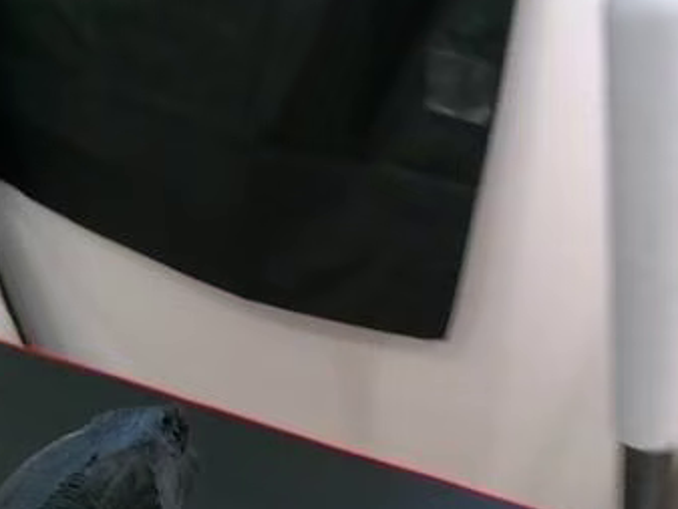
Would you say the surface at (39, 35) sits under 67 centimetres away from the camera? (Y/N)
N

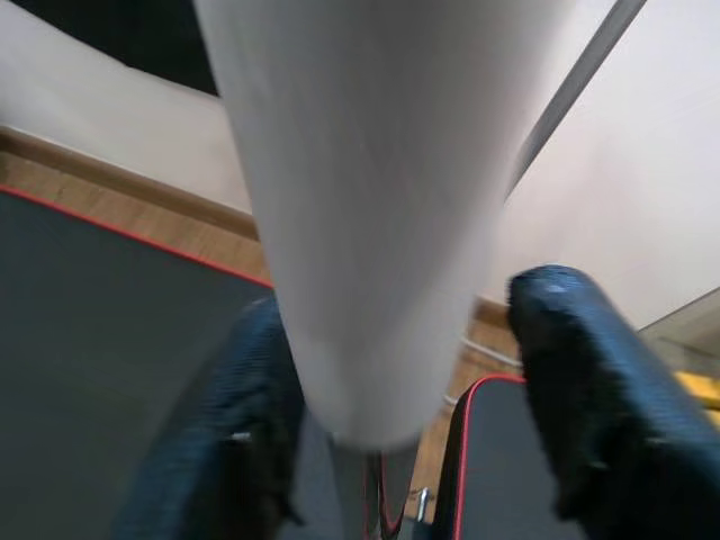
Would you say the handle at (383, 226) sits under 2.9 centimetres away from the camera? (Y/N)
N

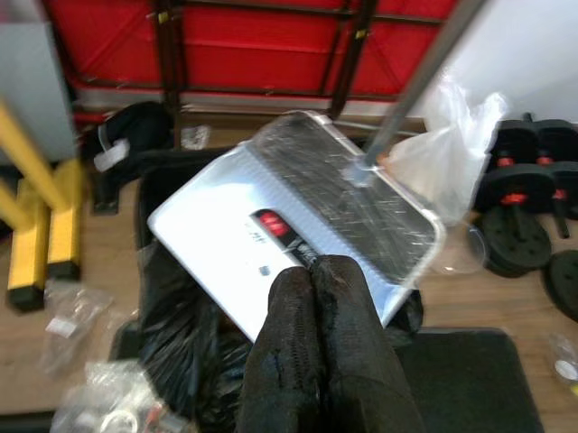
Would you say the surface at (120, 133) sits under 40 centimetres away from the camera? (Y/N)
N

